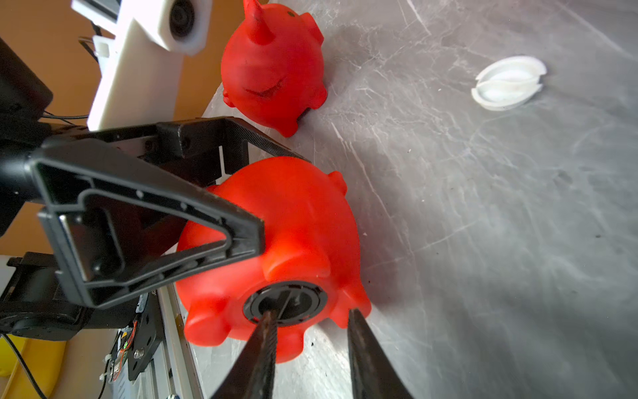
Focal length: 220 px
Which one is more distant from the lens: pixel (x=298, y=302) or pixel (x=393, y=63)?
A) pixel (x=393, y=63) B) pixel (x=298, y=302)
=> A)
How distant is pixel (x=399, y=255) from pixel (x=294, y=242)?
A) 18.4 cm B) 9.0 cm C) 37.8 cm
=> B)
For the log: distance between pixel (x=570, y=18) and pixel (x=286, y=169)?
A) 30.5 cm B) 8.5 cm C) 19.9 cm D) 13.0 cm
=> C)
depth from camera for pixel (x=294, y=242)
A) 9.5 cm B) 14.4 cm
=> A)
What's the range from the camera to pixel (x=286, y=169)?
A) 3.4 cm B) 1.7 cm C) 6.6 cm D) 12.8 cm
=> D)
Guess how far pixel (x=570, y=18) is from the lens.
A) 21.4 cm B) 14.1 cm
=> B)
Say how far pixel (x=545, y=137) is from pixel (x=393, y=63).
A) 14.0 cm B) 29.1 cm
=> A)
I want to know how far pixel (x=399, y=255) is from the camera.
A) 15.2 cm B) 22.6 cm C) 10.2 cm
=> A)
